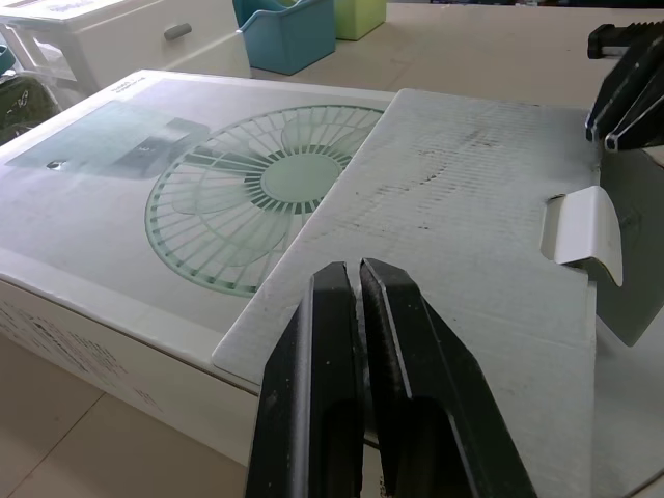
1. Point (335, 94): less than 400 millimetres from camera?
yes
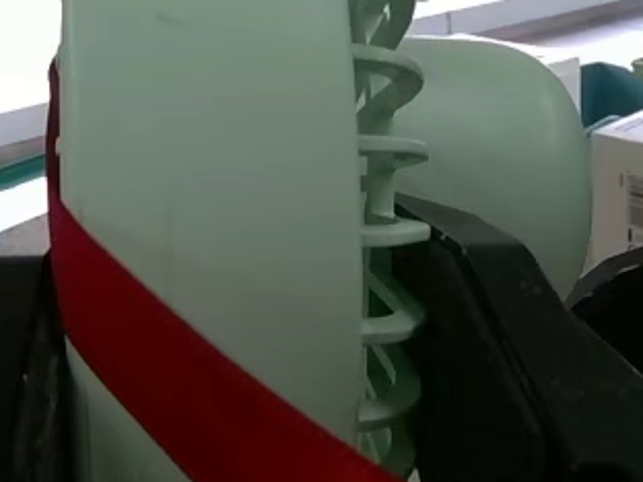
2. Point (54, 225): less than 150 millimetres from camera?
yes
